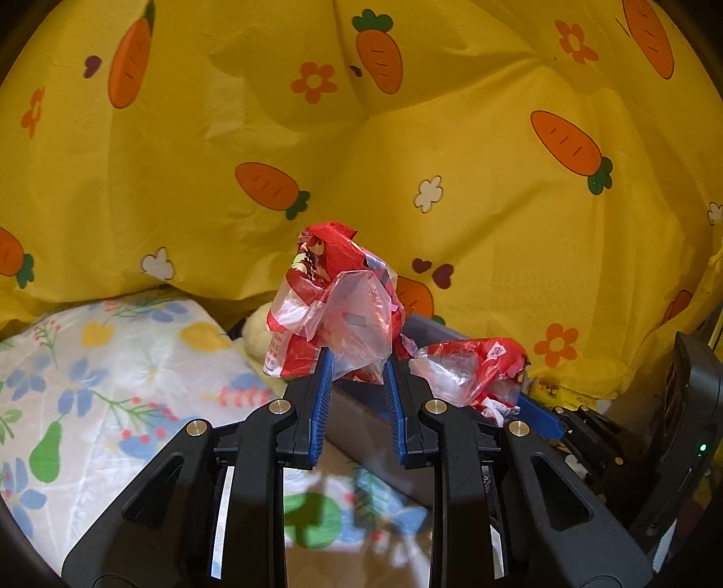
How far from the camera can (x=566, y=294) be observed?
355mm

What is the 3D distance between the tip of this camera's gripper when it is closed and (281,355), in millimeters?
37

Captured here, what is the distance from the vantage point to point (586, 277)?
327mm

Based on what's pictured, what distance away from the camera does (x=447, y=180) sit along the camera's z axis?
1.425ft

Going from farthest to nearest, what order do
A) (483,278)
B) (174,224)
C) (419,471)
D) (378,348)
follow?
(483,278) > (174,224) > (419,471) > (378,348)

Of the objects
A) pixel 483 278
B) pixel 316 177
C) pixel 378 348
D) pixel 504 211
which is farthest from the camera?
pixel 316 177

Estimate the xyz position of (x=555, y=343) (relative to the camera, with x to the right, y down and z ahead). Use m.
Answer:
(0.340, 0.095, 0.379)

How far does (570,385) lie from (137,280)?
28.89 inches

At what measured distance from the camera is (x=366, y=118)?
1.641 feet

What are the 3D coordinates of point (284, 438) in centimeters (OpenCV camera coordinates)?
(-2.1, 4.2, 6.7)

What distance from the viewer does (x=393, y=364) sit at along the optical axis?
10.0cm

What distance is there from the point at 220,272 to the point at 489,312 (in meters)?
0.49

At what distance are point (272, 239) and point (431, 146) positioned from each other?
0.36 meters

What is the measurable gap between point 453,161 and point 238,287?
462 mm

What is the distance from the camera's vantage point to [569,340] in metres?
0.36

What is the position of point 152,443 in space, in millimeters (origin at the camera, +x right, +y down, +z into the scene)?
(-206, 156, 185)

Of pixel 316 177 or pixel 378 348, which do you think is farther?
pixel 316 177

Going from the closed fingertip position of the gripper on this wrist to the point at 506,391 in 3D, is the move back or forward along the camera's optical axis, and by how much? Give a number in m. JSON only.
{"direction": "forward", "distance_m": 0.019}

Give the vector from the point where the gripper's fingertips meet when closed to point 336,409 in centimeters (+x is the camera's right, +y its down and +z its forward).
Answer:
(-1.9, 7.5, 10.1)

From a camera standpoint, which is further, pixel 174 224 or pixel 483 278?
pixel 483 278

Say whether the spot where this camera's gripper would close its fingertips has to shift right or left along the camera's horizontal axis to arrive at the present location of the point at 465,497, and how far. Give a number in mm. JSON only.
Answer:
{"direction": "right", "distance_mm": 23}

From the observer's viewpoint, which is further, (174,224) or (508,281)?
(508,281)

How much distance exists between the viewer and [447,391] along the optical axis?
0.15m

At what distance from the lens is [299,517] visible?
16.9 centimetres

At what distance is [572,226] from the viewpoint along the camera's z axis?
1.073 ft

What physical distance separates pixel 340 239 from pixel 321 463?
0.22 meters

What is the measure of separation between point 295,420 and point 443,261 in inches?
17.73
